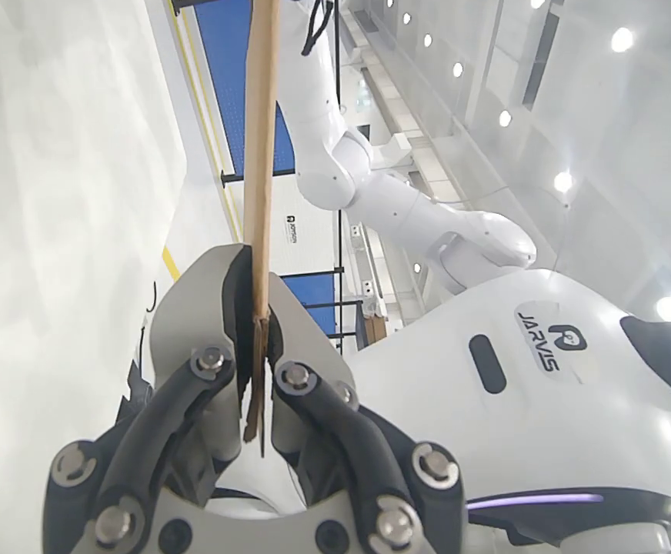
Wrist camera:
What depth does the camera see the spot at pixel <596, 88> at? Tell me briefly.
The spot at pixel <596, 88> is at a depth of 4.18 m.
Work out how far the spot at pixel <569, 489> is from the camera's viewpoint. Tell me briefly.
The spot at pixel <569, 489> lies at roughly 0.37 m from the camera.
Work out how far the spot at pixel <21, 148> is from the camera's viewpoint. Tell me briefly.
Measured from the camera, the spot at pixel <21, 148> is 0.24 m away.
